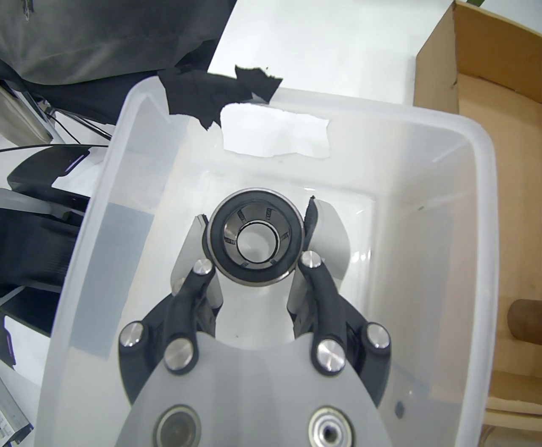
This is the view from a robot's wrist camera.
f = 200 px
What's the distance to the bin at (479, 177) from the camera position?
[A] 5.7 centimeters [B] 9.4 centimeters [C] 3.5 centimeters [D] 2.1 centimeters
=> [B] 9.4 centimeters
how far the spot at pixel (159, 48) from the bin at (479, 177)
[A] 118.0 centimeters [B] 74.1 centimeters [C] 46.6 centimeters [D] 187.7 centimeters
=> [C] 46.6 centimeters
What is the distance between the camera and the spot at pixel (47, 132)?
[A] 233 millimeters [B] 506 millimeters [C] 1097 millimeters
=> [B] 506 millimeters
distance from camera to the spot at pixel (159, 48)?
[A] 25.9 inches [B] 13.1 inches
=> [B] 13.1 inches
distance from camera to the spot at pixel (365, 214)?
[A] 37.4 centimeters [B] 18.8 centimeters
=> [B] 18.8 centimeters
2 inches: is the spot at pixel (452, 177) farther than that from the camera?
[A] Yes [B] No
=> [A] Yes
